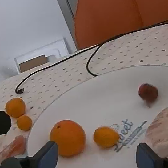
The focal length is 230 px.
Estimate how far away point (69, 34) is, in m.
1.809
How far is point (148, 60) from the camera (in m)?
0.421
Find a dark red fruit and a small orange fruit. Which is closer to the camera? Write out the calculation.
Dark red fruit: at (147, 91), depth ≈ 28.0 cm
Small orange fruit: at (105, 136), depth ≈ 24.5 cm
Comparison: 24.5 < 28.0
Closer to the camera: small orange fruit
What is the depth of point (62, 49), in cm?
182.9
